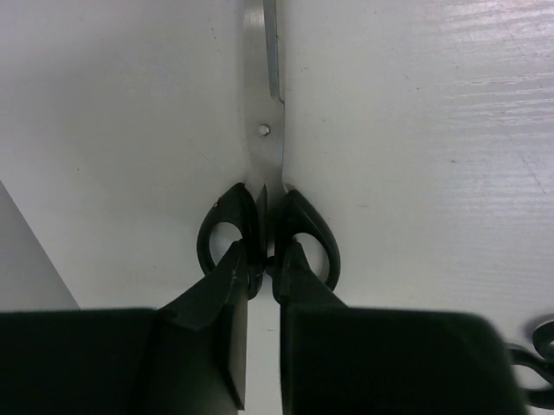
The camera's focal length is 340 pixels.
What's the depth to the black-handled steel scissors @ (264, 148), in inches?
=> 5 inches
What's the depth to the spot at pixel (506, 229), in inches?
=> 5 inches
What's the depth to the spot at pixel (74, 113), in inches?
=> 5 inches
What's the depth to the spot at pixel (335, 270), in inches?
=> 6 inches
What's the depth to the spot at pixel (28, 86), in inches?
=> 5 inches
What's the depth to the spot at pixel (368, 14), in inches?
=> 4 inches
